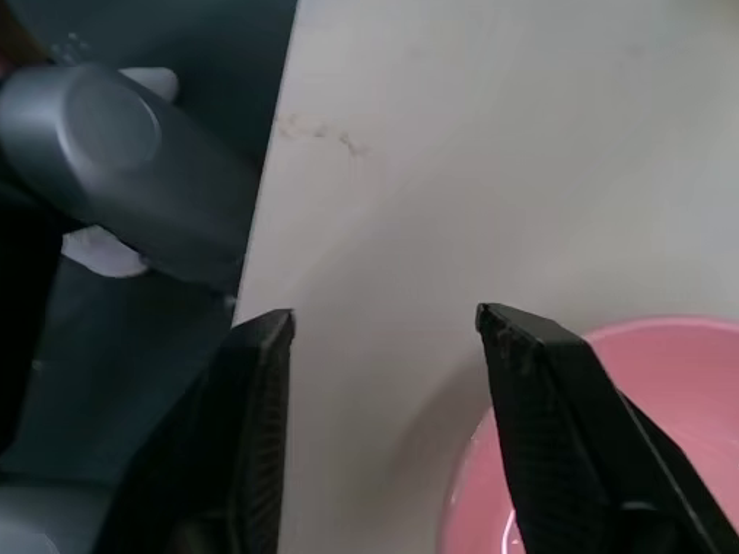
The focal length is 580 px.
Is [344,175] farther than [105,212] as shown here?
No

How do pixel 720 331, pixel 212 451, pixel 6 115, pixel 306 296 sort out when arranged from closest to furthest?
pixel 212 451, pixel 720 331, pixel 306 296, pixel 6 115

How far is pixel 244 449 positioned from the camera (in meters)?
0.062

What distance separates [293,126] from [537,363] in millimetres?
183

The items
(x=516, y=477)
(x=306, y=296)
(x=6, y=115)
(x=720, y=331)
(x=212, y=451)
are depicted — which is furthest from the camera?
(x=6, y=115)

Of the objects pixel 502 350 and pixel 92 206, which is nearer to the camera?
pixel 502 350

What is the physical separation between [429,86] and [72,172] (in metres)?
0.224

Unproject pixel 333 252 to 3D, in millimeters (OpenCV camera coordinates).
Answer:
(-14, -9, 213)

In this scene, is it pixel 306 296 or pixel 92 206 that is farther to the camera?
pixel 92 206

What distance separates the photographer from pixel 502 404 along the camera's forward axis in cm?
9.1

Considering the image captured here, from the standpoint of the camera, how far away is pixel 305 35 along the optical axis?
253mm

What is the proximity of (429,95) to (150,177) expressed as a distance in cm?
21.6

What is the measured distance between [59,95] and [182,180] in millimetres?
92

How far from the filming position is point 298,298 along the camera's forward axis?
0.207 m

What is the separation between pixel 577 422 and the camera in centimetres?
6.4

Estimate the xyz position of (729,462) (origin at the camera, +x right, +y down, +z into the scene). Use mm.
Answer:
(108, 56, 171)

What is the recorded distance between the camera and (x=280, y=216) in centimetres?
22.0

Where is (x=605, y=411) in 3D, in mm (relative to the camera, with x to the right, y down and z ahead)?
(27, 16, 66)

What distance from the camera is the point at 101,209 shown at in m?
0.363

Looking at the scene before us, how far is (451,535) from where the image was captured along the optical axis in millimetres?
145

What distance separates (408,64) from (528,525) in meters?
0.205

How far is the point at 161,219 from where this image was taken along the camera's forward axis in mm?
396
